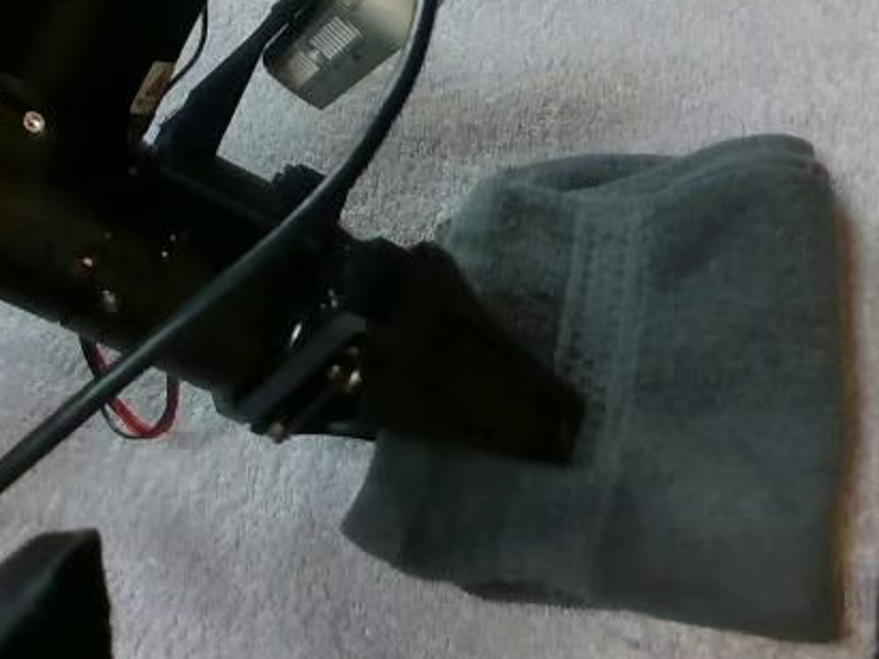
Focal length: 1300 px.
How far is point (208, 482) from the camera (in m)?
0.448
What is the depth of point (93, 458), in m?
0.473
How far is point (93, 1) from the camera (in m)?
0.280
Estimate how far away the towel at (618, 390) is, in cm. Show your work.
Physical span ≈ 14.5 cm
Endpoints: (589, 607), (650, 155)
Span in pixels = √((650 - 589)² + (607 - 155)²) = 456 px
Depth = focal length · physical span / span in pixels = 1300 · 14.5 / 456 = 41.3 cm
